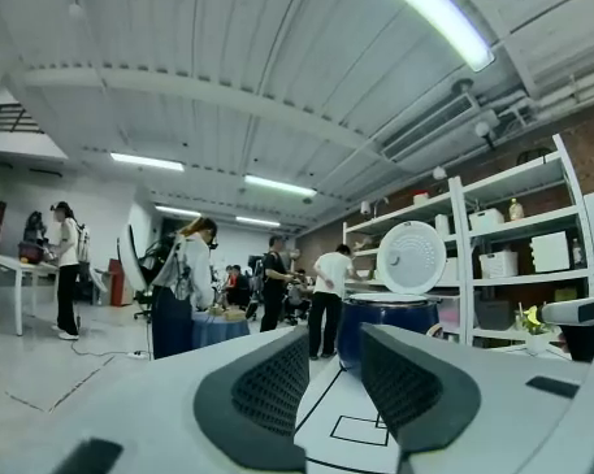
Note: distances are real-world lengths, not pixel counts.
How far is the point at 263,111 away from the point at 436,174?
6.385ft

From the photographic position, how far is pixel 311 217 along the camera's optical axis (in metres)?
5.64

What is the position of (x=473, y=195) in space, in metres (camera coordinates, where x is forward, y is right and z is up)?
(1.382, 1.654, 0.391)

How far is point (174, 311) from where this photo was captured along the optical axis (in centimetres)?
125.7

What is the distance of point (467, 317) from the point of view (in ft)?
3.88

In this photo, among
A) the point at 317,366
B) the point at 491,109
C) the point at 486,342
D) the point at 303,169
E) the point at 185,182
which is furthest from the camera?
the point at 185,182

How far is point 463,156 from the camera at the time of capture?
171.6 centimetres

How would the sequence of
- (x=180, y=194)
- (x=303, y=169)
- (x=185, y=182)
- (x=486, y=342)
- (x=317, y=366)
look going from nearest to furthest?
(x=486, y=342), (x=317, y=366), (x=303, y=169), (x=185, y=182), (x=180, y=194)

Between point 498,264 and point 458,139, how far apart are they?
1.41 metres

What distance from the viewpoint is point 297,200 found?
4.69 meters

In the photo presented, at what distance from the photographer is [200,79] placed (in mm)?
1647

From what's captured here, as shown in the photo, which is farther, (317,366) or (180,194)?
(180,194)

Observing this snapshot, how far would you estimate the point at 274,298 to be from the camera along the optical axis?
278.5 centimetres

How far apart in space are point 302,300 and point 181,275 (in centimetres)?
317.9

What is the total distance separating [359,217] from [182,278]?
3426mm

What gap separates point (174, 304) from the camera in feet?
4.14

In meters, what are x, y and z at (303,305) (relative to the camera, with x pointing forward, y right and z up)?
(4.130, 0.115, -1.482)

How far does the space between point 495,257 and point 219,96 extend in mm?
2970

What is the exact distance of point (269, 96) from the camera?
1861 mm

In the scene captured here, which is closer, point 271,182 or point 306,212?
point 271,182

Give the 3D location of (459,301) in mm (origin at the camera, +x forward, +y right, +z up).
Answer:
(1269, 1334, -573)

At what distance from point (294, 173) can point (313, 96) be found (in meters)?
1.70

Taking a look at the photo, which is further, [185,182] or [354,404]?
[185,182]
